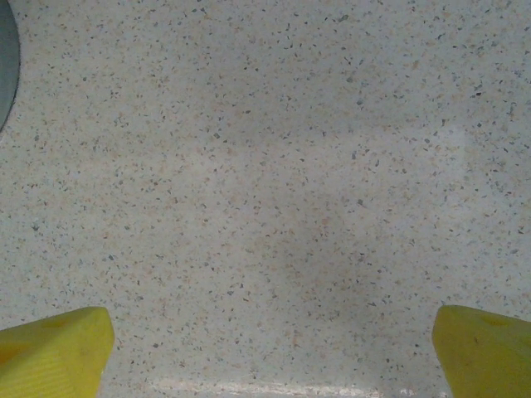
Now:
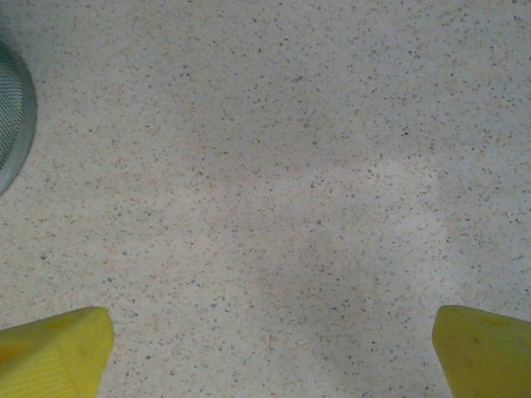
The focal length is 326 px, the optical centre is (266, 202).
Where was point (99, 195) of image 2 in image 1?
[96, 158]
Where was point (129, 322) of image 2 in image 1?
[134, 306]
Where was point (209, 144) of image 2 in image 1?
[228, 100]
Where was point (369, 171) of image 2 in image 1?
[427, 140]
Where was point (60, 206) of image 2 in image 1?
[52, 169]
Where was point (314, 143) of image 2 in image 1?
[359, 103]
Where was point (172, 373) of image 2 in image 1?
[182, 364]
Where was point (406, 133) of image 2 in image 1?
[478, 94]
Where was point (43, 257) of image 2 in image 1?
[35, 228]
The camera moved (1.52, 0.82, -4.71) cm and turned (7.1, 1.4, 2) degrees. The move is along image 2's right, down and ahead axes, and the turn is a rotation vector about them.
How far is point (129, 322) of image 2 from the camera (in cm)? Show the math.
Match in image 1: (134, 306)
Lens distortion: small
With the camera's turn undone = (134, 306) rotated by (-7.1, -1.4, -2) degrees = (122, 359)
Parallax in y = 359 - 322 = 37 px
Pixels from centre = 359 - 202 = 157 px
Depth = (focal length × move down - pixels from centre × move ahead) / parallax = (326 × 0.82 - 157 × (-4.71)) / 37 = (267.32 - (-739.47)) / 37 = 1006.79 / 37 = 27.2 cm
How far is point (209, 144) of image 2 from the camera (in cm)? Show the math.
Match in image 1: (228, 100)
Lens distortion: small
With the camera's turn undone = (228, 100) rotated by (-7.1, -1.4, -2) degrees = (218, 144)
Parallax in x = 218 - 209 = 9 px, too small to triangulate
Depth by eye ≈ 28.9 cm
